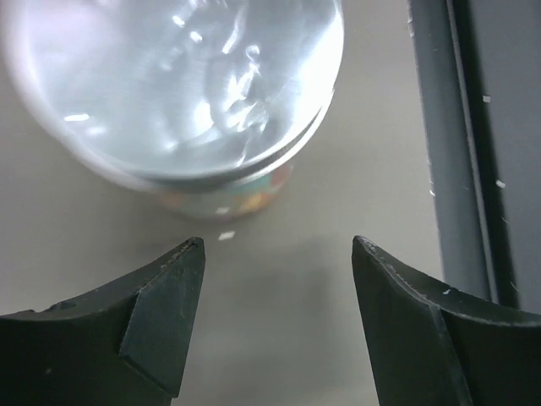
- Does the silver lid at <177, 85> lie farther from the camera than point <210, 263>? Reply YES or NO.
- NO
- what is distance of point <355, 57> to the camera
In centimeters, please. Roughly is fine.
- Seen from the camera, point <355, 57> lies at a depth of 20 cm.
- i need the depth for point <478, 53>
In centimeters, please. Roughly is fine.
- The camera sees point <478, 53> at a depth of 21 cm.
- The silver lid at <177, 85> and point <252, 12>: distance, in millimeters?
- A straight line from the silver lid at <177, 85> to point <252, 12> would be 28 mm long.
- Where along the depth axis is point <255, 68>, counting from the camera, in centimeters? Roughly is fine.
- In this image, the depth of point <255, 68> is roughly 9 cm.
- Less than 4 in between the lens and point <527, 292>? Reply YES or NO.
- NO
